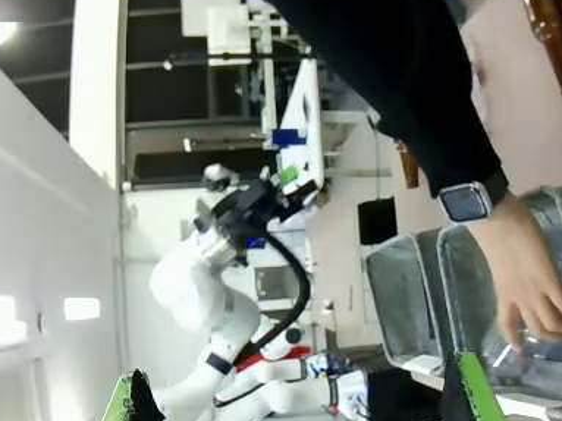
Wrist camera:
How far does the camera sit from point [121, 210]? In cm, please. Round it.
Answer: Roughly 533 centimeters.
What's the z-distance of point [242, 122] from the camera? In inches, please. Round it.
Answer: Roughly 213 inches.
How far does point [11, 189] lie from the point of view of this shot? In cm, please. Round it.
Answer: Roughly 306 centimeters.
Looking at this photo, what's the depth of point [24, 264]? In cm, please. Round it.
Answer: Roughly 312 centimeters.
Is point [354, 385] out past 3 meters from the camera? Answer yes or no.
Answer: No.
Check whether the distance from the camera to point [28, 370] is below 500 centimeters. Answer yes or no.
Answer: Yes.
